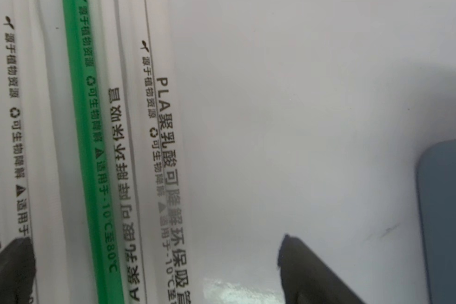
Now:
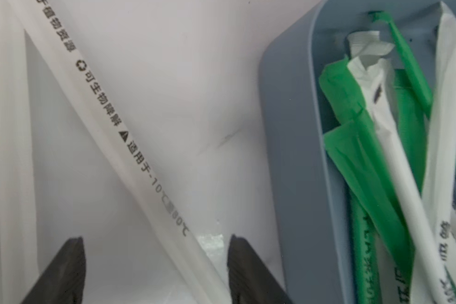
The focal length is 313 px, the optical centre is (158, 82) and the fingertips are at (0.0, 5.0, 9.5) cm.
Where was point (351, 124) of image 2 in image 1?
out of view
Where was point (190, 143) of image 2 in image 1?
[355, 232]
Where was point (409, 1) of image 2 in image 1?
out of view
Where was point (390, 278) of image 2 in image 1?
out of view
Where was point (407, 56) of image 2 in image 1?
out of view
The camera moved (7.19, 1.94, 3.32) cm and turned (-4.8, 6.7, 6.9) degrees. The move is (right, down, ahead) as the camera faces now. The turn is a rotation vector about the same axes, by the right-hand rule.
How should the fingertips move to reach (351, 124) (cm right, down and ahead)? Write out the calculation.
Match in image 1: out of view, so can't triangulate
Depth ≈ 12.8 cm
Right of the camera = (x − centre x) × depth ÷ focal length = (351 − 158) × 12.8 ÷ 313 = 7.9 cm
Down from the camera = (y − centre y) × depth ÷ focal length = (124 − 82) × 12.8 ÷ 313 = 1.7 cm
Offset = (right, down, depth) − fingertips = (7.9, 1.7, 12.8) − (0.0, 5.0, 9.5) = (7.9, -3.3, 3.3) cm
Between the fingers? no
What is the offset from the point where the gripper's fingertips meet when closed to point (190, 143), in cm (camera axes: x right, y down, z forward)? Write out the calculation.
Match in image 1: (355, 232)
Lens distortion: small
Without the rotation = (355, 232) rotated by (4.8, -6.7, -6.9) degrees = (315, 173)
Disparity in x = 315 − 190 = 125 px
Pixels from centre = 315 − 158 = 157 px
Depth = (focal length × move right − pixels from centre × move ahead) ÷ disparity = (313 × 7.19 − 157 × 3.32) ÷ 125 = (2250.47 − 521.24) ÷ 125 = 1729.23 ÷ 125 = 13.8 cm
Right of the camera ≈ 1.4 cm
Down from the camera ≈ 2.5 cm
Offset = (right, down, depth) − fingertips = (1.4, 2.5, 13.8) − (0.0, 5.0, 9.5) = (1.4, -2.5, 4.3) cm
Between the fingers? no
